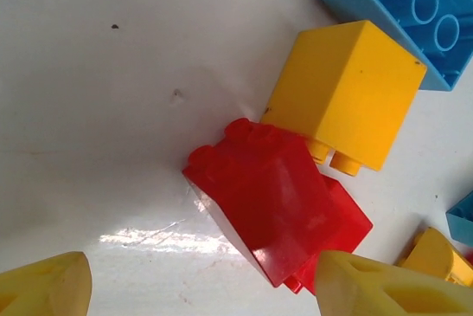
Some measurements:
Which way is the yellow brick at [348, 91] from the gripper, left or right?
Right
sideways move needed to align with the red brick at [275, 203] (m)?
0.021 m right
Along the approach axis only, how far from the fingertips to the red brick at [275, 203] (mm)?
13 mm
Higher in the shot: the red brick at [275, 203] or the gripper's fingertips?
The red brick at [275, 203]
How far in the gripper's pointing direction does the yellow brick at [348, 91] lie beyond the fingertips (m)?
0.029 m
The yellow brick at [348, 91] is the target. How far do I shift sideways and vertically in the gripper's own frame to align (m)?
0.044 m right; 0.042 m up
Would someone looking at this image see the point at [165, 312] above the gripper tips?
No
